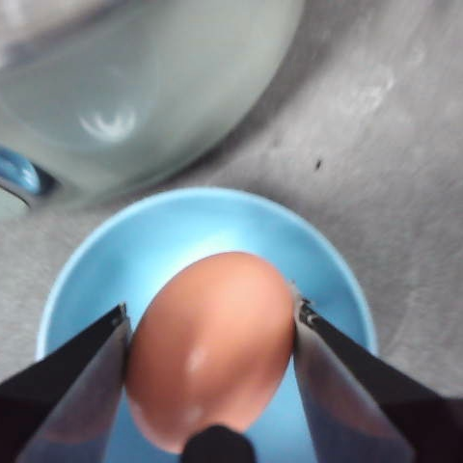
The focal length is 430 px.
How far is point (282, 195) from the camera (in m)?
0.221
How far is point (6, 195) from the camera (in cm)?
14.3
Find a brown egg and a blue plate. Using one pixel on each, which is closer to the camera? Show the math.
Brown egg: pixel (213, 338), depth ≈ 10.7 cm
Blue plate: pixel (168, 231), depth ≈ 18.5 cm
Compare the depths: 10.7 < 18.5
Closer to the camera: brown egg
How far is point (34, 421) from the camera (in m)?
0.073
